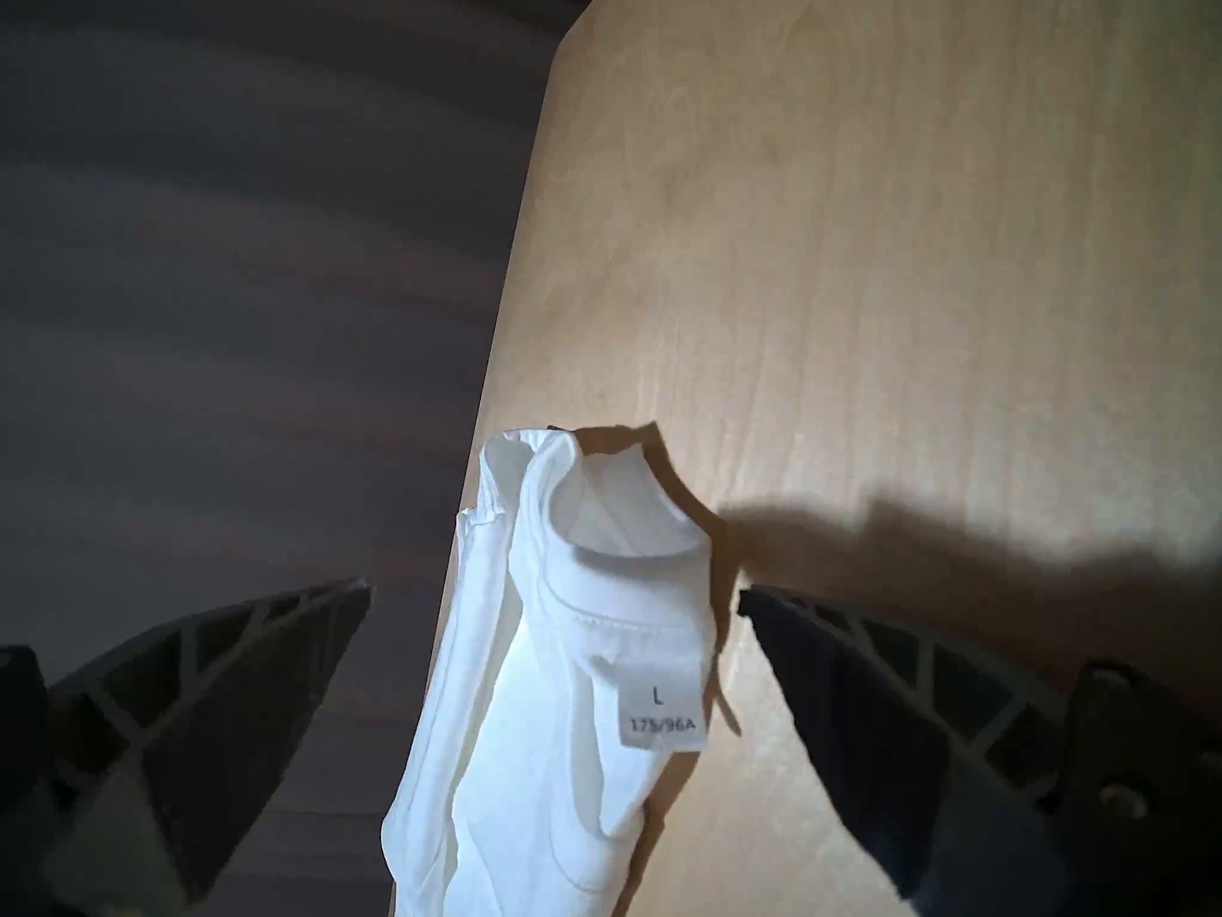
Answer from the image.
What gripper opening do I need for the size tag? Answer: Approx. 21 mm
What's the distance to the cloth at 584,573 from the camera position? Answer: Approx. 148 mm
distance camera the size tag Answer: Approx. 141 mm
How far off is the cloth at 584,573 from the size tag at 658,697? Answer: Approx. 36 mm
